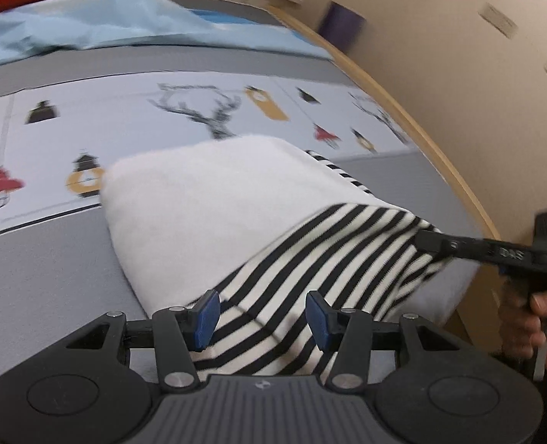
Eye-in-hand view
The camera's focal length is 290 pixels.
**Question:** Give the depth of the point at (x=405, y=103) relative to the camera.
**Answer:** Roughly 115.6 centimeters from the viewpoint.

**Question:** Give the depth of the point at (x=37, y=145) relative to the camera.
**Answer:** Roughly 29.0 centimeters from the viewpoint.

**Question:** Give the depth of the point at (x=397, y=108) relative to the camera.
**Answer:** Roughly 86.1 centimeters from the viewpoint.

**Question:** Give the depth of the point at (x=387, y=56) relative to the camera.
**Answer:** Roughly 113.6 centimeters from the viewpoint.

**Question:** Give the depth of the point at (x=71, y=160) relative to the camera.
**Answer:** Roughly 30.4 centimeters from the viewpoint.

**Question:** Give the depth of the point at (x=257, y=111) relative to the camera.
**Answer:** Roughly 53.4 centimeters from the viewpoint.

**Question:** How far does the camera sit from the point at (x=21, y=197)?
**Answer:** That's 24.4 centimeters.

